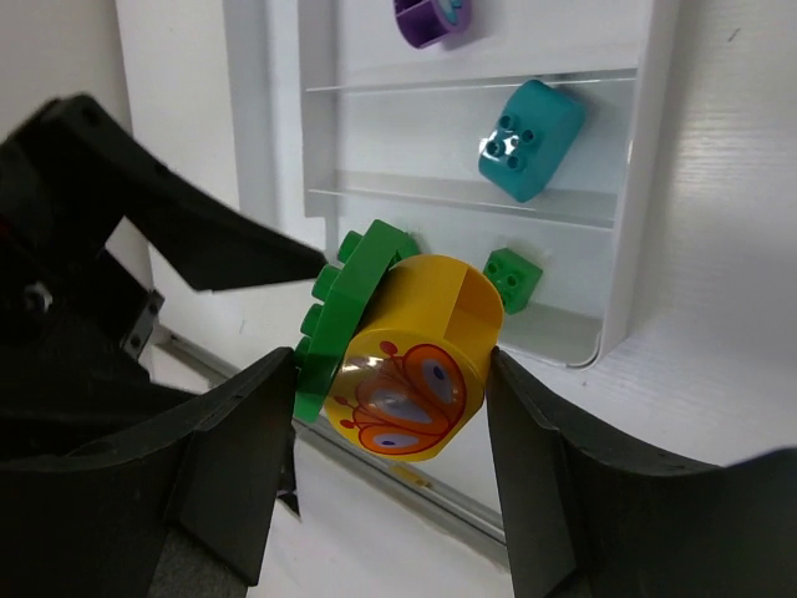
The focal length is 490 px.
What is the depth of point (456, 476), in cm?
42.2
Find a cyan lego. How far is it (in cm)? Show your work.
Position in the image: (538, 125)
Edges: (502, 187), (558, 91)
Size in pixels = √((558 − 502)² + (187 − 91)²) = 111 px
Physical size ≈ 5.9 cm
Depth = focal length × physical size ÷ size in pixels = 490 × 5.9 ÷ 111 = 26.0 cm
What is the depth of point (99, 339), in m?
0.197
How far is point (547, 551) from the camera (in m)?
0.082
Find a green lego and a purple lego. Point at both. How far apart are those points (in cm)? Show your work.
Green lego: at (513, 274), depth ≈ 31.3 cm
Purple lego: at (425, 21), depth ≈ 30.2 cm
Offset in the image plane ≈ 16.7 cm
Depth offset = 31.3 − 30.2 = 1.1 cm
Total distance = √(offset in the image plane² + depth offset²) = √(16.7² + 1.1²) = 16.7 cm
